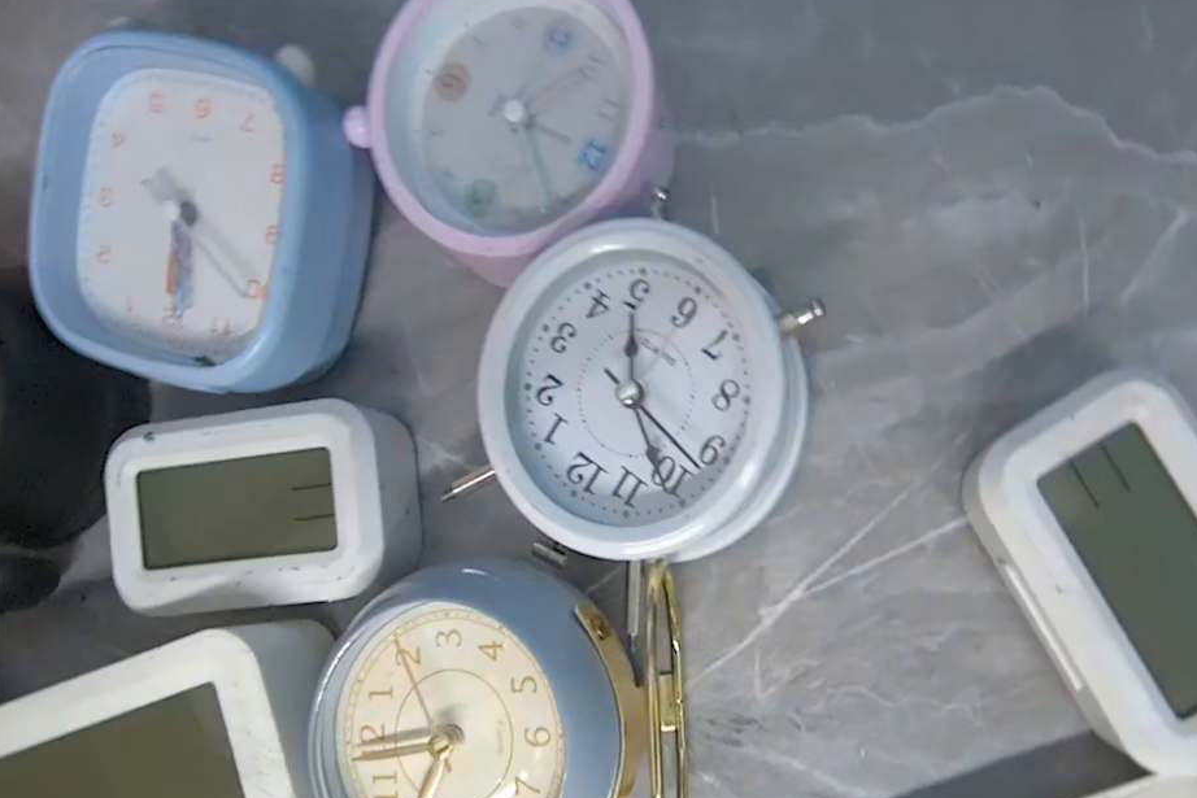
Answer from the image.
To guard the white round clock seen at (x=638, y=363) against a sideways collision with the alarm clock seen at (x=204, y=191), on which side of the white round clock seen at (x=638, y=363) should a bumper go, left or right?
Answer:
left
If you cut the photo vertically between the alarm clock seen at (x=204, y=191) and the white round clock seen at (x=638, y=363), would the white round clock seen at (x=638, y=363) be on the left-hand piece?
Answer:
no
